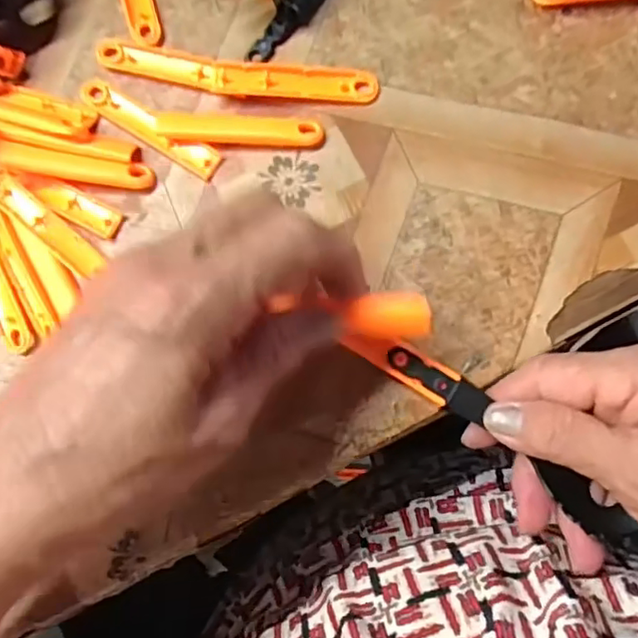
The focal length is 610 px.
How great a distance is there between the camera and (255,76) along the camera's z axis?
0.280 meters

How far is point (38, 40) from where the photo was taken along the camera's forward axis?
302 mm

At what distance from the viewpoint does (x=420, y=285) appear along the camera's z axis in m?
0.267

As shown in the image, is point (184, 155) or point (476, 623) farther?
point (184, 155)

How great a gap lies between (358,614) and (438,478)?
0.110 m

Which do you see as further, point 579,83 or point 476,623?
point 579,83

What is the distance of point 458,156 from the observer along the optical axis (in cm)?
27.4

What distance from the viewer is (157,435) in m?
0.172

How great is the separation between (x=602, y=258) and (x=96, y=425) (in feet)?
0.708

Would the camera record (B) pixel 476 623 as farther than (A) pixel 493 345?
No

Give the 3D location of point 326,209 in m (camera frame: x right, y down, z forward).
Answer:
(0.003, -0.050, 0.276)

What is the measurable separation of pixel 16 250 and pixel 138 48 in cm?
11.2

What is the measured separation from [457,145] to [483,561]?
185 mm

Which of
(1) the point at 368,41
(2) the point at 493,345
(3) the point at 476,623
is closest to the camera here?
(3) the point at 476,623

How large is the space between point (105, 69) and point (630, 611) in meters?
0.329

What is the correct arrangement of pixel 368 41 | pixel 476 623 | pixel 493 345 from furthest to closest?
pixel 368 41
pixel 493 345
pixel 476 623

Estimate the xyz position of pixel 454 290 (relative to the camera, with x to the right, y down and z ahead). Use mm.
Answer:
(59, -13, 266)

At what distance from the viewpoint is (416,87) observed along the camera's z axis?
11.07 inches

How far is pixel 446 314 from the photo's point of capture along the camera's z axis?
26.5 cm

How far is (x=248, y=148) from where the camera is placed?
0.929 feet

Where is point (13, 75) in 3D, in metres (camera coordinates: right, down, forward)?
(-0.150, -0.120, 0.298)

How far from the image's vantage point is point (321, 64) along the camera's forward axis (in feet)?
0.941

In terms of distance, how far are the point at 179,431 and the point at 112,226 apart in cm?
14.1
